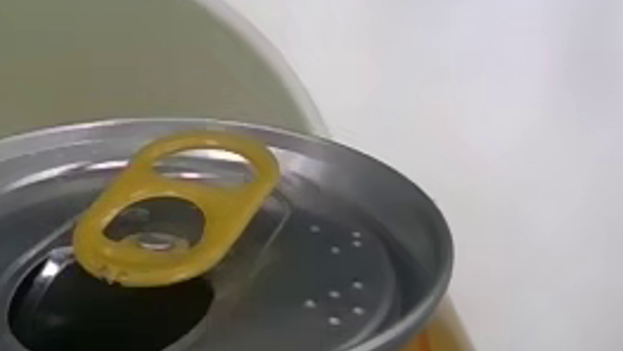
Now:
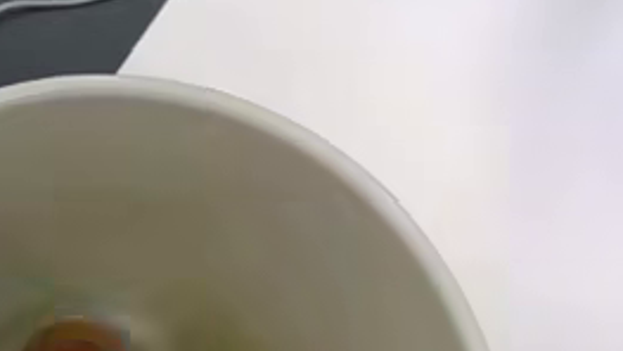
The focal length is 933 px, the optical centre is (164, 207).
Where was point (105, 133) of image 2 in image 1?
out of view
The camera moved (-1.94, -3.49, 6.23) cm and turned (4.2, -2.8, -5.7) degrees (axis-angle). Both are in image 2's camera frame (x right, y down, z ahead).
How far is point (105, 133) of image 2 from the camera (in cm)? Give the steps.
In image 1: out of view, so can't triangulate
Estimated depth ~ 27.3 cm
